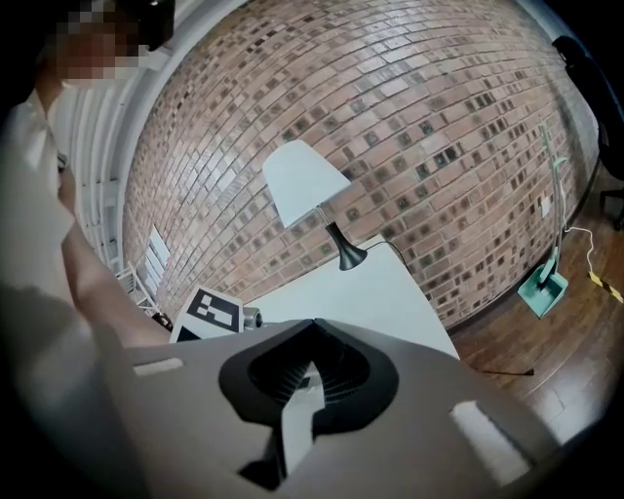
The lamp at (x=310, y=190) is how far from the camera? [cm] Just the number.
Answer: 29.9
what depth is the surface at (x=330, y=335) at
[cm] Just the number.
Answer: 8.4
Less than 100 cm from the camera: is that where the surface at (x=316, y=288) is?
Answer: Yep.
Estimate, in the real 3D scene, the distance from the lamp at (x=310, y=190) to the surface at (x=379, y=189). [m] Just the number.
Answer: 0.282
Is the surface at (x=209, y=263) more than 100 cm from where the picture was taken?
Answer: Nope.
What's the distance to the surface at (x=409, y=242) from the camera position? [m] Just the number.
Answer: 0.481
